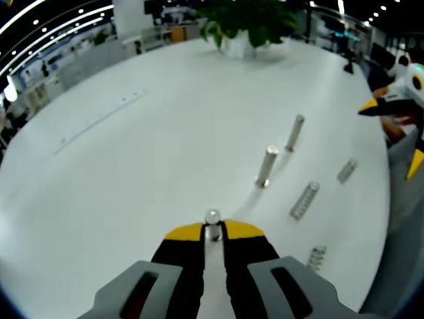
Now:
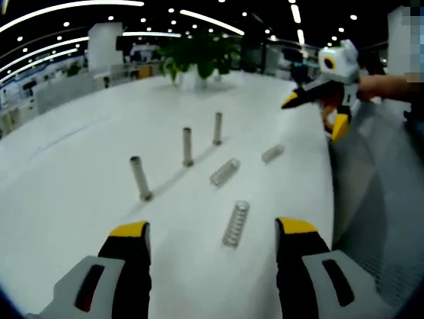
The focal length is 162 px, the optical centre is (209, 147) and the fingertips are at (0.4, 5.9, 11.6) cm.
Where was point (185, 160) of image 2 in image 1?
[259, 180]
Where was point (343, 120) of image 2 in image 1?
[420, 161]
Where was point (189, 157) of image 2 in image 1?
[265, 178]
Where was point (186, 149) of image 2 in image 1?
[264, 171]
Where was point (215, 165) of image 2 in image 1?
[289, 185]
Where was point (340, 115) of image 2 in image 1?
[418, 153]
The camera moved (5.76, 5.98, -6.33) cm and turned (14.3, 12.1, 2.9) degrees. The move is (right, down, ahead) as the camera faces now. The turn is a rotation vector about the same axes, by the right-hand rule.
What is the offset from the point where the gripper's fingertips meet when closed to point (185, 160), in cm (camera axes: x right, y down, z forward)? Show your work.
In image 1: (259, 180)
Lens distortion: small
With the camera's turn undone = (259, 180) rotated by (-14.3, -12.1, -2.9) degrees = (228, 221)
Disparity in y = 221 - 160 = 61 px
Pixels from centre = 221 - 147 = 74 px
Depth = (focal length · move down - pixels from centre · move ahead) / disparity = (162 · 5.98 - 74 · (-6.33)) / 61 = (968.76 - (-468.42)) / 61 = 1437.18 / 61 = 23.6 cm
Right of the camera = (x - centre x) · depth / focal length = (185 - 209) · 23.6 / 162 = -3.5 cm
Down from the camera = (y - centre y) · depth / focal length = (160 - 147) · 23.6 / 162 = 1.9 cm
Offset = (right, down, depth) - fingertips = (-3.5, 1.9, 23.6) - (0.4, 5.9, 11.6) = (-3.9, -4.0, 12.0) cm
Is that point where the fingertips would close? no
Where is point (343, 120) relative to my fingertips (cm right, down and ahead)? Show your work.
In image 1: (420, 161)
Lens distortion: large, but it has little effect on this depth
With the camera's turn undone = (420, 161) rotated by (-14.3, -12.1, -2.9) degrees = (354, 188)
Disparity in y = 188 - 120 = 68 px
Pixels from centre = 188 - 147 = 41 px
Depth = (focal length · move down - pixels from centre · move ahead) / disparity = (162 · 5.98 - 41 · (-6.33)) / 68 = (968.76 - (-259.53)) / 68 = 1228.29 / 68 = 18.1 cm
Right of the camera ≈ 20.5 cm
Down from the camera ≈ -4.0 cm
Offset = (right, down, depth) - fingertips = (20.5, -4.0, 18.1) - (0.4, 5.9, 11.6) = (20.1, -9.9, 6.5) cm
Is that point where the fingertips would close? no
